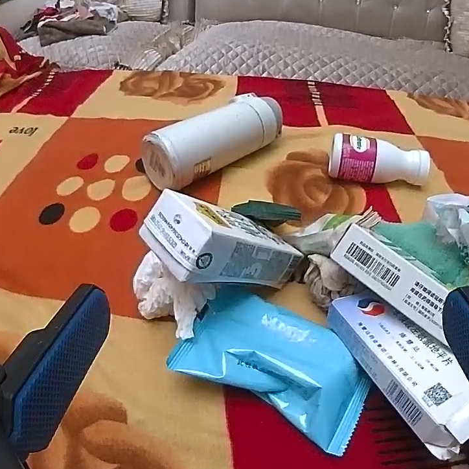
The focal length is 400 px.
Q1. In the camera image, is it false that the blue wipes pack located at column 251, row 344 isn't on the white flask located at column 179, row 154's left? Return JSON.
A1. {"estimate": "no"}

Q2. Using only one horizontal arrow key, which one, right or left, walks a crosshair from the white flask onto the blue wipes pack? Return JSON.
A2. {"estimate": "right"}

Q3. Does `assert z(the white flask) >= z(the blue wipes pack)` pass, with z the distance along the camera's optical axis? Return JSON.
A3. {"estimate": "yes"}

